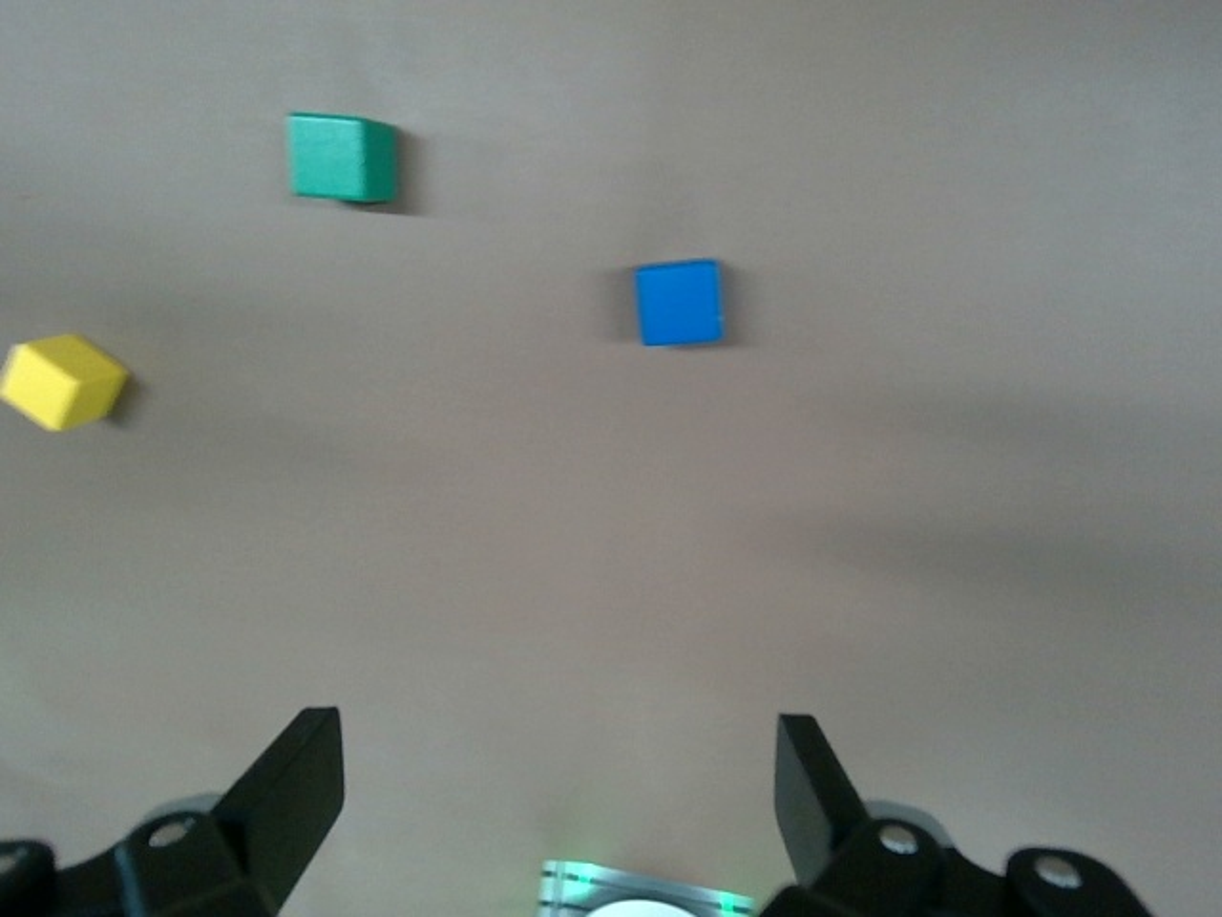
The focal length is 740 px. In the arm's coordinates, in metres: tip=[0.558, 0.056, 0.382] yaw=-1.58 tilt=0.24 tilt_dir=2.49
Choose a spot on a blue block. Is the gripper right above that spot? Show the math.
Blue block: at (680, 291)
Spot straight below the gripper: (672, 384)
Gap right in the picture ≈ 0.007 m
Gap up in the picture ≈ 0.069 m
Picture right, in the arm's axes = (cos(yaw), sin(yaw)) = (cos(-1.58), sin(-1.58)) = (-0.009, -1.000)
Picture up, in the arm's axes = (-sin(yaw), cos(yaw)) = (1.000, -0.009)
Move = gap right × picture right + gap up × picture up = 0.007 × (-0.009, -1.000) + 0.069 × (1.000, -0.009) = (0.069, -0.008) m
Goal = tip + move = (0.558, 0.056) + (0.069, -0.008) = (0.627, 0.048) m
Length of the move = √(0.069² + (-0.008)²) = 0.069 m
Lined up (within 0.02 m)? 0.069 ≥ 0.02, so no
